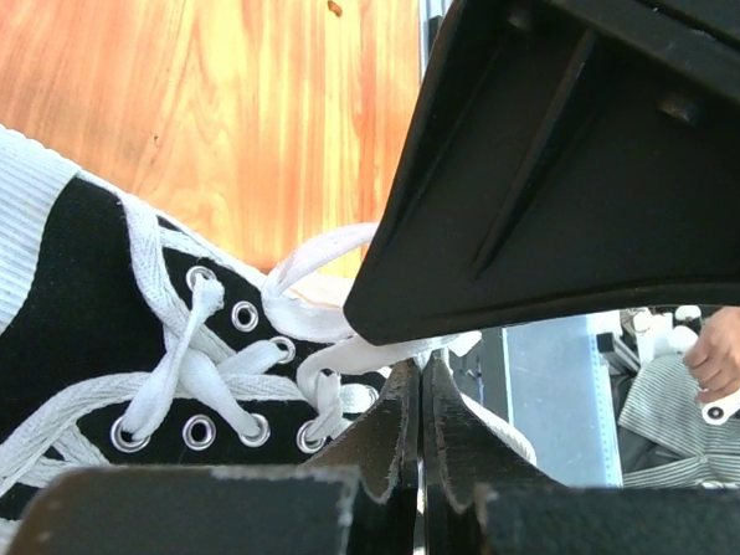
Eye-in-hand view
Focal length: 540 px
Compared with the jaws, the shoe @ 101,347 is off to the left.
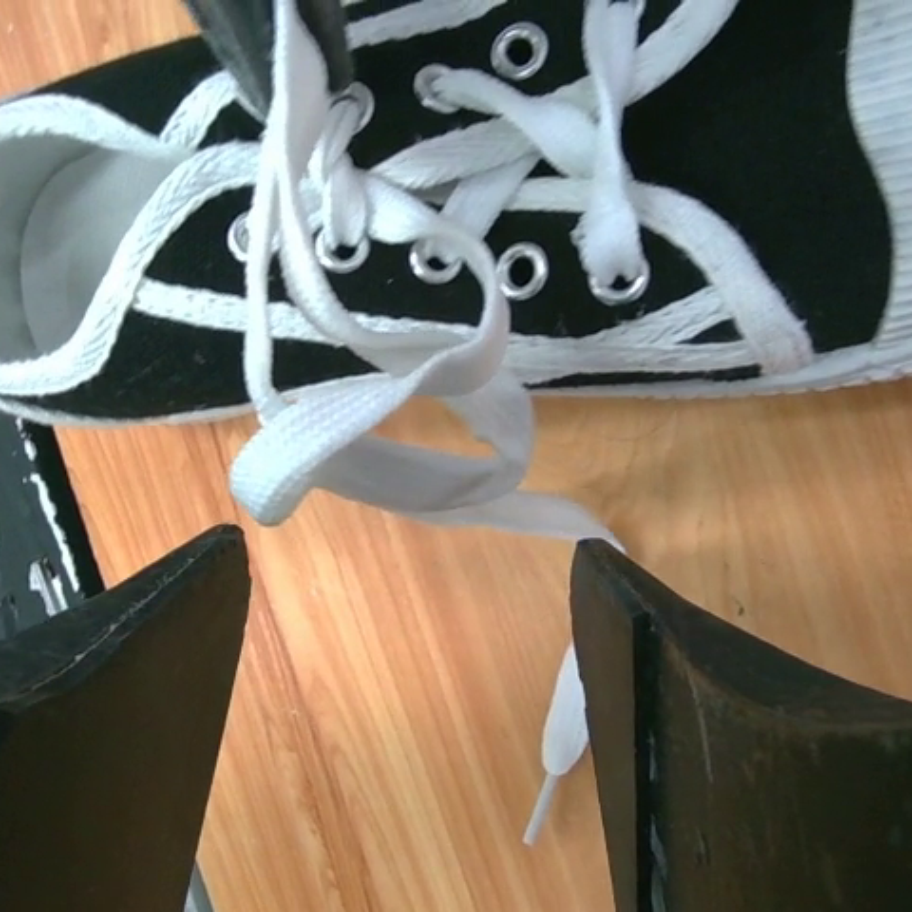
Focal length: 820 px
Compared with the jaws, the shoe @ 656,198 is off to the right.
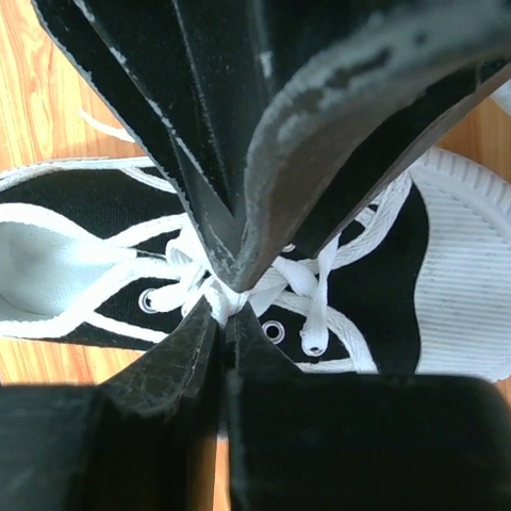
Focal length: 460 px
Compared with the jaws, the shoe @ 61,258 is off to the left.
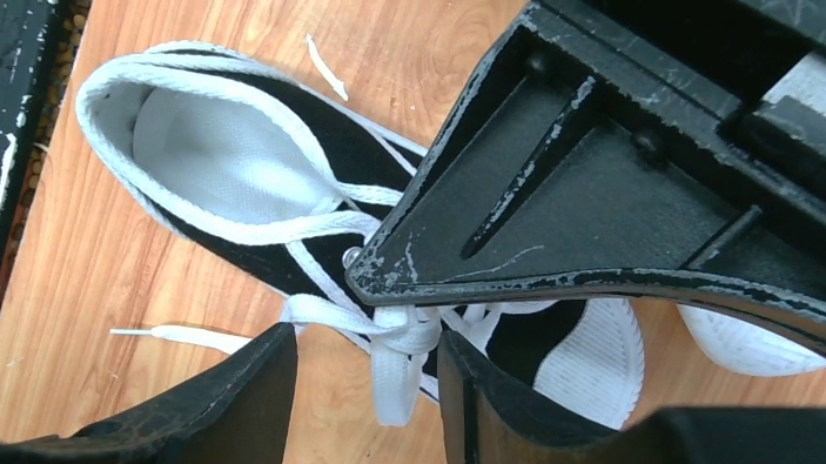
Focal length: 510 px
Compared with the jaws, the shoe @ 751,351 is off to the right.
